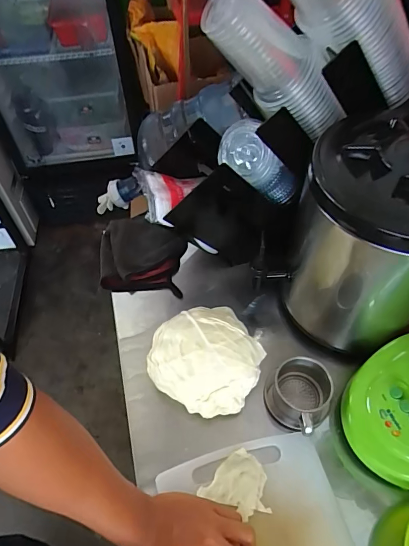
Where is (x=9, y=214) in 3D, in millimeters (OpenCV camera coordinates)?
(-799, -239, 1543)

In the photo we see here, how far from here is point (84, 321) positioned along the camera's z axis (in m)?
1.45

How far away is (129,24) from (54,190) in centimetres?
74.8

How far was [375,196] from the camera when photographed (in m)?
0.39

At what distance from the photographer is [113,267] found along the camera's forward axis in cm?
69.0

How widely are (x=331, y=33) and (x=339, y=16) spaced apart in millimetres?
18

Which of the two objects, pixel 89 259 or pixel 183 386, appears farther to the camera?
pixel 89 259

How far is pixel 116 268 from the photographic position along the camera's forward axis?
2.261 ft

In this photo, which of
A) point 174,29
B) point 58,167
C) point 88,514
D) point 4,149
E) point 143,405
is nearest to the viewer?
point 88,514

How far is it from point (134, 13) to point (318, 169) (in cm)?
102.1

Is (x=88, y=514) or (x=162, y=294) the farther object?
(x=162, y=294)

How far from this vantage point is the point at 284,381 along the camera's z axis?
55.2cm

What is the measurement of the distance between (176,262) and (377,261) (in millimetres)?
334

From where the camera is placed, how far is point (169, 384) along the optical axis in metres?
0.50

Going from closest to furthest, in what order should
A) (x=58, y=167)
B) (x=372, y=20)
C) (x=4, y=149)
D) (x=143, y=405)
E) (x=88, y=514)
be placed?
(x=88, y=514) → (x=372, y=20) → (x=143, y=405) → (x=4, y=149) → (x=58, y=167)

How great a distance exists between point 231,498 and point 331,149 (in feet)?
1.46

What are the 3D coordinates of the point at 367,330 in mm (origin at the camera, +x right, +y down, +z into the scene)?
(230, 82, 531)

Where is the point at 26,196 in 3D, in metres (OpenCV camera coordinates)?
(-0.754, -0.322, 1.597)

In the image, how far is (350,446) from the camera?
0.49 metres

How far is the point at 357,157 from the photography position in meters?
0.44

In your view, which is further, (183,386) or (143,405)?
(143,405)

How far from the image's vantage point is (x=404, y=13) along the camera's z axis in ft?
1.37

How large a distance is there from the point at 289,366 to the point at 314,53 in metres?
0.40
